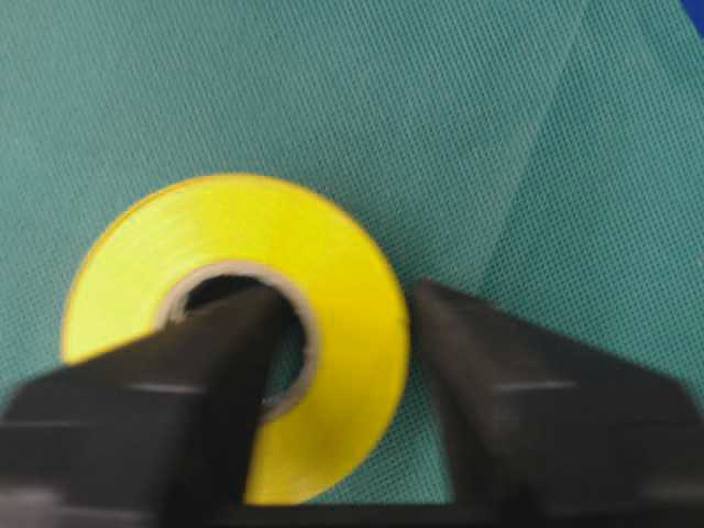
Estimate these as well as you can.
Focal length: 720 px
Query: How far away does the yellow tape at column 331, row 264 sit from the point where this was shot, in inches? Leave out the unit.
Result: 5.6
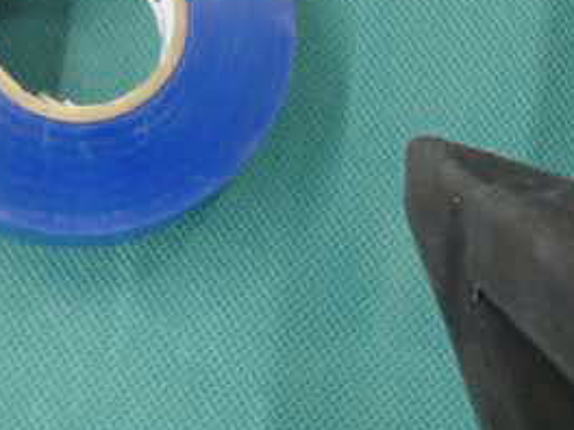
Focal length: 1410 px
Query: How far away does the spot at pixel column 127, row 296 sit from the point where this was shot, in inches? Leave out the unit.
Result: 9.6
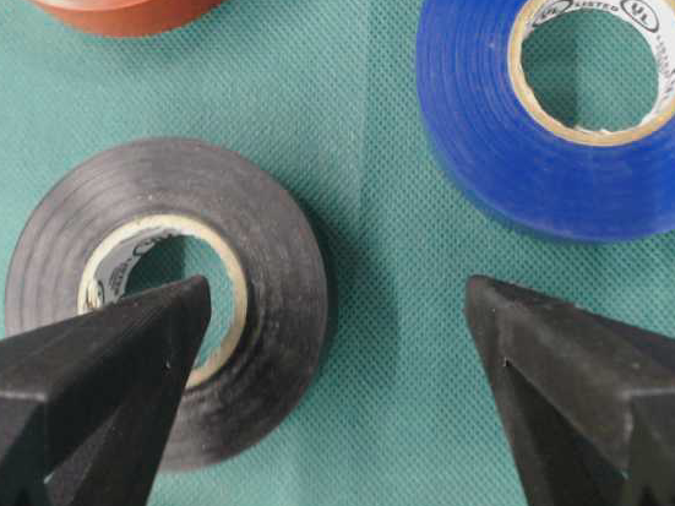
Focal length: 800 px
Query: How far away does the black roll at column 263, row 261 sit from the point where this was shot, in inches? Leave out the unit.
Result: 6.5
